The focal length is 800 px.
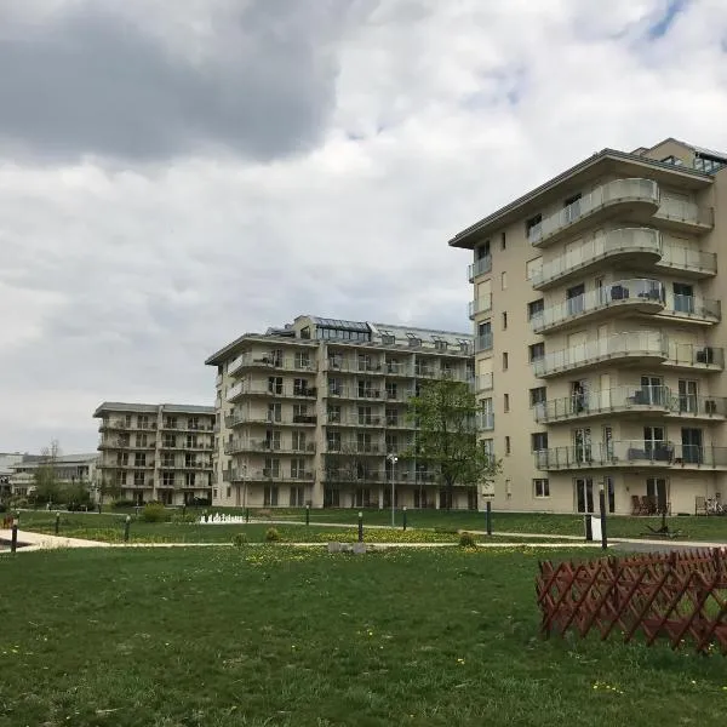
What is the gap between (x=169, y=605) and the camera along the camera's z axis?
40.1 feet

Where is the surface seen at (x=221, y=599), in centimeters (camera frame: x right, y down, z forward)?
(-228, 377, 1280)

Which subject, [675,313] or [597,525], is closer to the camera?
[597,525]

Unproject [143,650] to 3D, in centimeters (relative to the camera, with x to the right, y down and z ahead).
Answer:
(-249, 324, 904)

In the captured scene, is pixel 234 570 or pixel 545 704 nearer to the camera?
pixel 545 704

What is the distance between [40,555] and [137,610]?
11.8 meters

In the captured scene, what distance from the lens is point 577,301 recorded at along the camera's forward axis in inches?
1832

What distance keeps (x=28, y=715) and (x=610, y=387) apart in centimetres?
4108

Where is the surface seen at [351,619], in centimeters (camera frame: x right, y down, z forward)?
(-16, 351, 1095)

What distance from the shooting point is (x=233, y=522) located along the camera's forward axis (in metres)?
45.1

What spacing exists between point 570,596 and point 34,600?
27.8 ft

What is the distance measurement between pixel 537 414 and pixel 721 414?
10.4 metres

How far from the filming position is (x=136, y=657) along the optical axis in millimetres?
8688

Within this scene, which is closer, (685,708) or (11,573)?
(685,708)

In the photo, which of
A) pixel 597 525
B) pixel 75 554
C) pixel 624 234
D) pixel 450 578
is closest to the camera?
pixel 450 578

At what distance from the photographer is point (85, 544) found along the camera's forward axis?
2770cm

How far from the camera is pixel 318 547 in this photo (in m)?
24.4

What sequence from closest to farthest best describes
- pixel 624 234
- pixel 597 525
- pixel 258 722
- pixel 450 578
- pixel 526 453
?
1. pixel 258 722
2. pixel 450 578
3. pixel 597 525
4. pixel 624 234
5. pixel 526 453

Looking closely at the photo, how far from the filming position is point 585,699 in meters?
7.03

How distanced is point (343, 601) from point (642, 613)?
5096 mm

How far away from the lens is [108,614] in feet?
37.5

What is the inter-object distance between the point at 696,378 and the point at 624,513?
9.17m

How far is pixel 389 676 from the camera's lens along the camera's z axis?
7902mm
